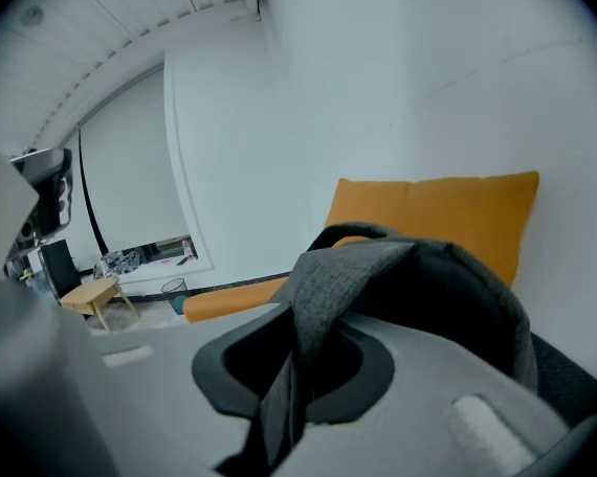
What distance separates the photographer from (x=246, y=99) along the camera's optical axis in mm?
929

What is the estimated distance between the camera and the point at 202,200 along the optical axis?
114.0 cm

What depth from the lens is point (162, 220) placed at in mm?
1251

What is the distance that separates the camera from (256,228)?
125.9 cm

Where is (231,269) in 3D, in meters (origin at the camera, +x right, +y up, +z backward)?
(-0.595, -0.281, -1.351)

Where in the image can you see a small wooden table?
[94, 295]

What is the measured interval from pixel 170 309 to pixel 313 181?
1.72 metres

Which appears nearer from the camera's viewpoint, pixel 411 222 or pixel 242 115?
pixel 411 222

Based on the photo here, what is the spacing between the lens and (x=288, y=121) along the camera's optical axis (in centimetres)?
102.1

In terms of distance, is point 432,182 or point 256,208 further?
point 256,208

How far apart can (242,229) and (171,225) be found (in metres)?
0.76

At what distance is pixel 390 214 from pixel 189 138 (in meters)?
1.47

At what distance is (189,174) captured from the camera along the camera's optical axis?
1.06m

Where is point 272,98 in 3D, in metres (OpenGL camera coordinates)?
(-0.199, 1.063, -0.948)

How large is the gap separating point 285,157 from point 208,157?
0.60 metres

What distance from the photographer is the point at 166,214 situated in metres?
1.24

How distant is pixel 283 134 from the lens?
1.05m

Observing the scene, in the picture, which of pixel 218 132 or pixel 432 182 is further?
pixel 218 132
